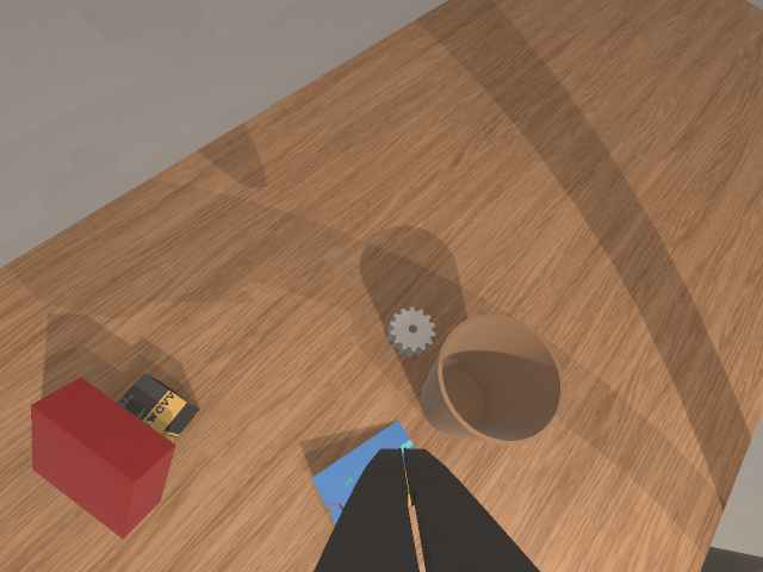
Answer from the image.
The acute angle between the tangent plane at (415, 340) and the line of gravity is 89°.
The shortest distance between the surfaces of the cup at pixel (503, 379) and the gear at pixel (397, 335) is 0.7 inches.
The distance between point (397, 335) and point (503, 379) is 4.0 inches.
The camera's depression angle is 64°.
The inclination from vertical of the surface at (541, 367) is 7°.
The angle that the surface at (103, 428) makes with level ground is 36°.
